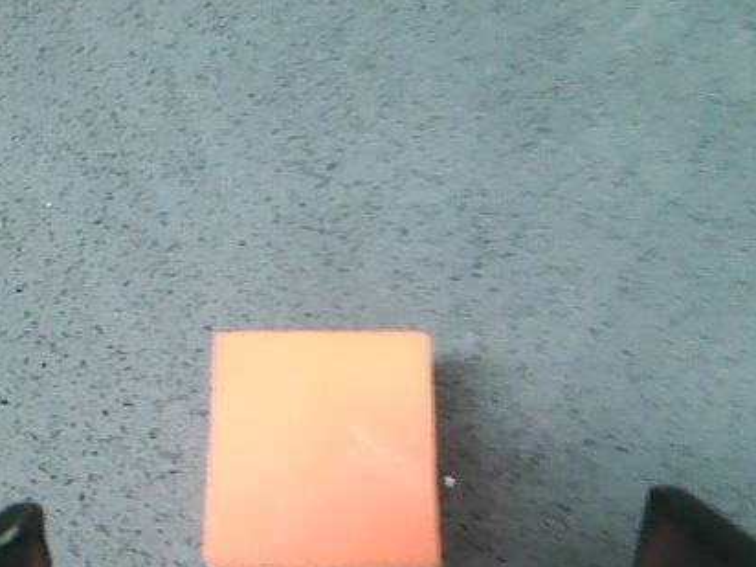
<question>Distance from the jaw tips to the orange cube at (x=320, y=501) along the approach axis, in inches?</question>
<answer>approx. 3.9 inches</answer>
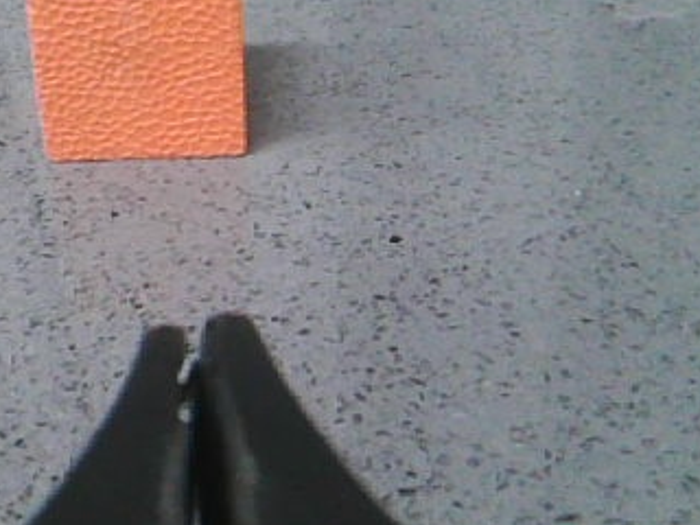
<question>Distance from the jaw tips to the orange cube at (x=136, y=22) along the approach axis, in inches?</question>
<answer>approx. 7.4 inches</answer>
